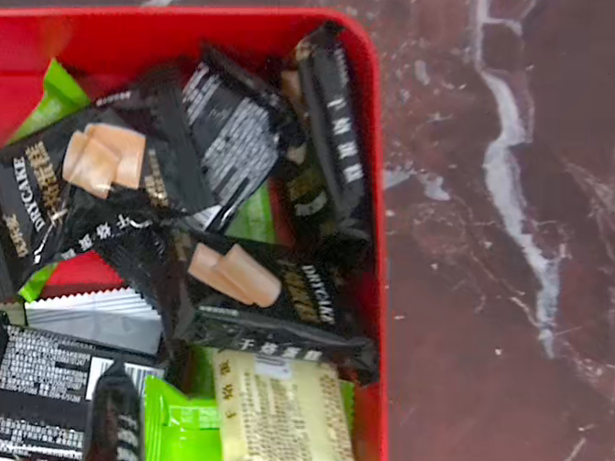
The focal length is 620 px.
The z-distance from the camera to point 498,447 is 11.4 inches.
Measured from the camera, point 288,376 is 8.5 inches away.
Checking point 451,69 against point 260,24, the farther from the camera turns out to be point 451,69.
As far as I can tell, point 554,188 is 12.3 inches from the camera.
